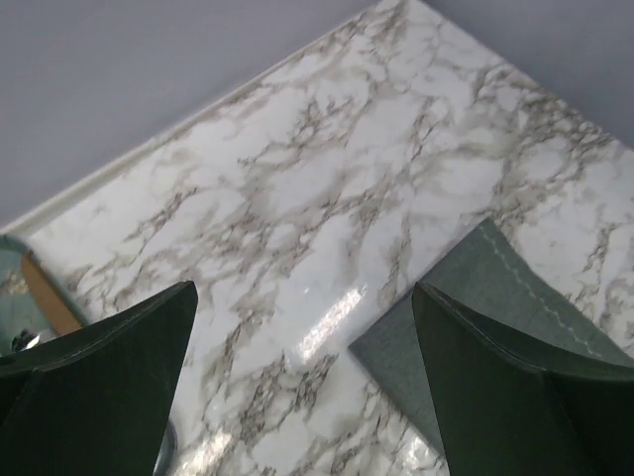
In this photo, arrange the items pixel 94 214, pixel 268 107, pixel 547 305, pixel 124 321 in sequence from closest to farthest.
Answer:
pixel 124 321
pixel 94 214
pixel 547 305
pixel 268 107

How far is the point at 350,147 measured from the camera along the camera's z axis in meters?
0.53

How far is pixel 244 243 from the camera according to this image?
0.45 metres

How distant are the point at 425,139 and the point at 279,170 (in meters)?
0.21

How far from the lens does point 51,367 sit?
7.1 cm

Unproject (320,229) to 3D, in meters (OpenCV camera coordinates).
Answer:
(0.001, -0.016, 0.469)

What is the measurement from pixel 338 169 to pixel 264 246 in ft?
0.48

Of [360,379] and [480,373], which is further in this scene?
[360,379]

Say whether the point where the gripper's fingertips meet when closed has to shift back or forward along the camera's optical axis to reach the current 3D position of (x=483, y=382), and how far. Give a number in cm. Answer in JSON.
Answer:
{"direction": "back", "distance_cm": 6.2}

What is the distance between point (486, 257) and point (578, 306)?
12.7 cm

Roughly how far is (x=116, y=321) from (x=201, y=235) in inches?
13.99

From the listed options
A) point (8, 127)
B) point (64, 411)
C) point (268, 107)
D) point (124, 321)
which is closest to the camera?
point (64, 411)

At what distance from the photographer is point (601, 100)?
58.8 cm

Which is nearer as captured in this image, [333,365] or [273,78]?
[333,365]

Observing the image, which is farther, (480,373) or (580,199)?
(580,199)

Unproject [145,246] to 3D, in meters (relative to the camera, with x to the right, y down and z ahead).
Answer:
(-0.195, 0.004, 0.432)

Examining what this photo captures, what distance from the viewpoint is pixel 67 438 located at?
0.246ft

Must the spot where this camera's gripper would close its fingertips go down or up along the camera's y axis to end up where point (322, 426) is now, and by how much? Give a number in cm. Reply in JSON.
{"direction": "down", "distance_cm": 16.3}

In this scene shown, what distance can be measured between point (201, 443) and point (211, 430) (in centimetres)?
1.4

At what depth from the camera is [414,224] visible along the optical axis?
0.49 meters

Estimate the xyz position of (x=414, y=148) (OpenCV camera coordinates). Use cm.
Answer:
(13.2, -13.1, 54.0)

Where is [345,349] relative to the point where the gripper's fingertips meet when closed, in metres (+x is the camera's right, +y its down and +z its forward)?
(0.034, 0.095, 0.266)

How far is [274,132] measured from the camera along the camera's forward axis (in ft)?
1.71

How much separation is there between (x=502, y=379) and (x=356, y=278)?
37.2 cm

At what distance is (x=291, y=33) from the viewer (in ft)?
1.79

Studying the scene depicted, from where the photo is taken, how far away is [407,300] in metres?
0.44

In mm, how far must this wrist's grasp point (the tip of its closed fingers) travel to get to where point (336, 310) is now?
288
